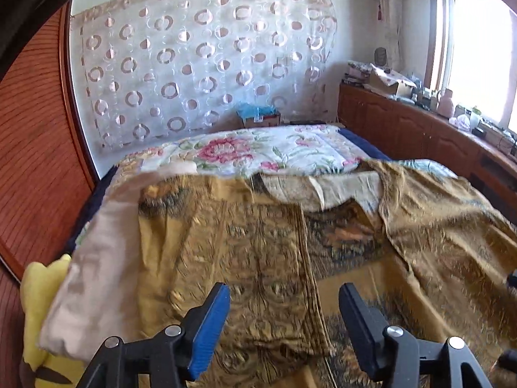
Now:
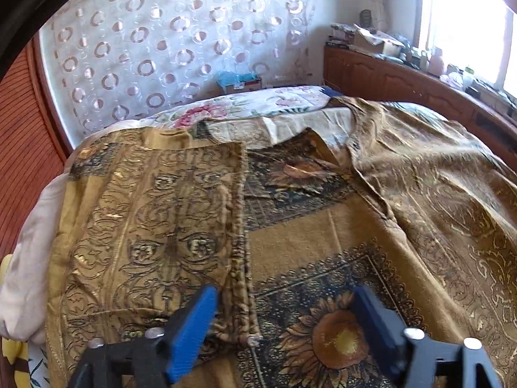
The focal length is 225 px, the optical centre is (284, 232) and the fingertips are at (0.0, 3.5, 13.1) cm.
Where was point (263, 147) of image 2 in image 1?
[315, 209]
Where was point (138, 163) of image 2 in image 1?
[212, 212]
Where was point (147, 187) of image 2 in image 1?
[225, 235]
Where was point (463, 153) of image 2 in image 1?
[466, 213]
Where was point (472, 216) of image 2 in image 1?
[467, 268]
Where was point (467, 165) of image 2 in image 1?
[468, 223]
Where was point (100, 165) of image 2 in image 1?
[176, 209]
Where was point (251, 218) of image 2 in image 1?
[316, 270]
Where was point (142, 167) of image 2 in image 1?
[215, 216]
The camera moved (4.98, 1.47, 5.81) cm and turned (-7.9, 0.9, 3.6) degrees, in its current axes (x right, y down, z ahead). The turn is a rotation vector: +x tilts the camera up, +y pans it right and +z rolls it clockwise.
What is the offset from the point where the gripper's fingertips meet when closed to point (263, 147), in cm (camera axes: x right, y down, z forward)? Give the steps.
Match in image 1: (315, 209)
Lens distortion: small
Corrected for the turn = (315, 209) rotated by (7.9, -0.9, -3.6) degrees = (310, 175)
Disparity in x = 310 - 263 = 47 px
Pixels from centre = 310 - 284 = 26 px
Depth = (focal length · move right - pixels from centre · move ahead) / disparity = (225 · 4.98 - 26 · 5.81) / 47 = (1120.5 - 151.06) / 47 = 969.44 / 47 = 20.6 cm
Right of the camera ≈ -2.0 cm
Down from the camera ≈ -8.3 cm
Offset = (right, down, depth) - fingertips = (-2.0, -8.3, 20.6) - (0.0, 3.5, 13.1) = (-2.0, -11.8, 7.5) cm
Between the fingers? no
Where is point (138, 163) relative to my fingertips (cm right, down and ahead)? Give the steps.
Match in image 1: (212, 212)
Lens distortion: too large to triangulate
Depth by eye ≈ 16.5 cm
Right of the camera ≈ -13.2 cm
Down from the camera ≈ -6.3 cm
Offset = (right, down, depth) - fingertips = (-13.2, -6.3, 16.5) - (0.0, 3.5, 13.1) = (-13.2, -9.8, 3.4) cm
Between the fingers? no
